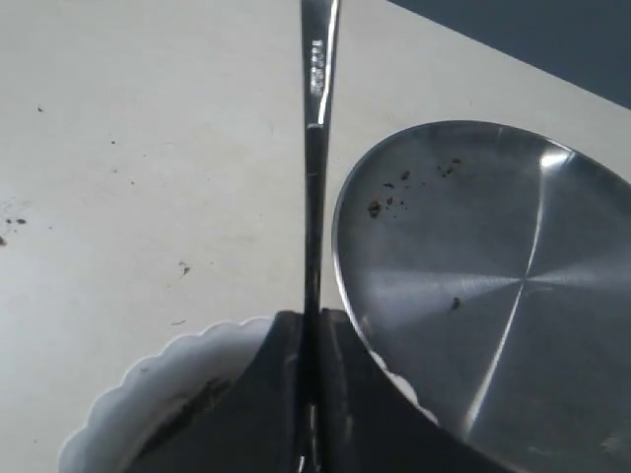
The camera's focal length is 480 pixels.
Query: Please compare pixel [215, 47] and pixel [215, 449] and say which is nearer to the camera.
Result: Pixel [215, 449]
Query: Which is the more distant of pixel [416, 132] and pixel [237, 26]?
Result: Pixel [237, 26]
Query: What's the extra depth of pixel [549, 150] beyond pixel [487, 424]? (in metres)
Result: Approximately 0.120 metres
Query: Is the camera more than 0.9 metres away from pixel [518, 185]?
Result: No
